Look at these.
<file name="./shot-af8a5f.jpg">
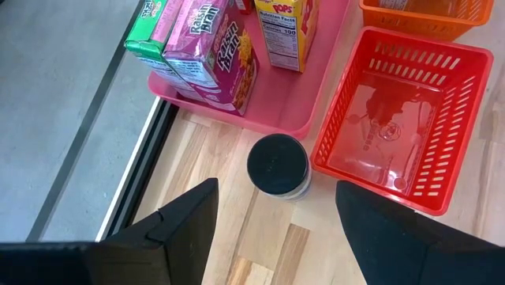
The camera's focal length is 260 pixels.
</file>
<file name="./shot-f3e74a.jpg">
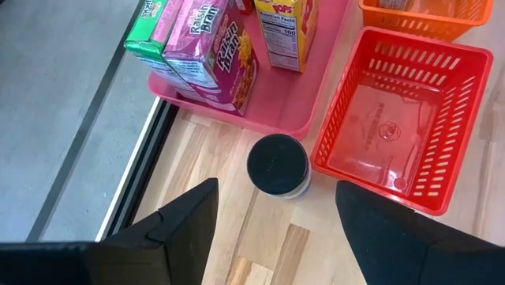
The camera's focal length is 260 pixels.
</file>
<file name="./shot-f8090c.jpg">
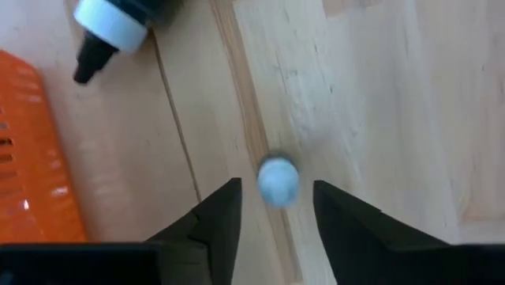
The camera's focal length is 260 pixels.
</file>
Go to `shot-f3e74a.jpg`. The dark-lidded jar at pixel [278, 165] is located 7 centimeters from the end effector's fingertips.
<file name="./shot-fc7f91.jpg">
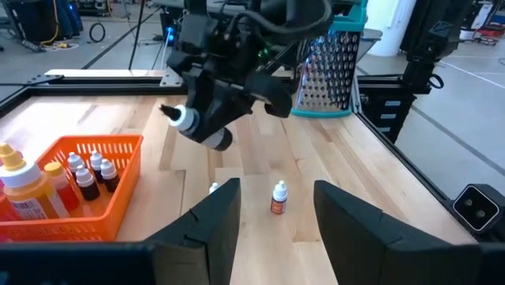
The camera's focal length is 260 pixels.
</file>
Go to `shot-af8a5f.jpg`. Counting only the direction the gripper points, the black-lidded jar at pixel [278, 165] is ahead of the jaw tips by 7 centimeters.
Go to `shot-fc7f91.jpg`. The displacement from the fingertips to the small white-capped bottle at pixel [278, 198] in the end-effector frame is 2 centimeters to the right, 12 centimeters down and 18 centimeters forward.
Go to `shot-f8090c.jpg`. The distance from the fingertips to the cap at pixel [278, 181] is 2 centimeters.
